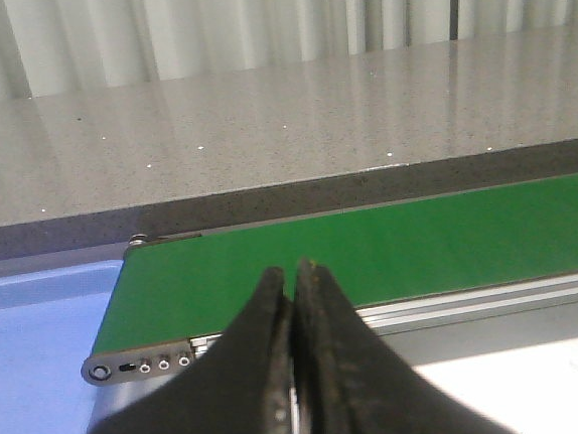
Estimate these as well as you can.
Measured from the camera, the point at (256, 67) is 111.9 cm away.
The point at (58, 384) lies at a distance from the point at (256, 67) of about 83.7 cm.
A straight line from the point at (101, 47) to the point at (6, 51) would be 19.8 cm long.
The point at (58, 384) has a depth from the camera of 45.1 cm.
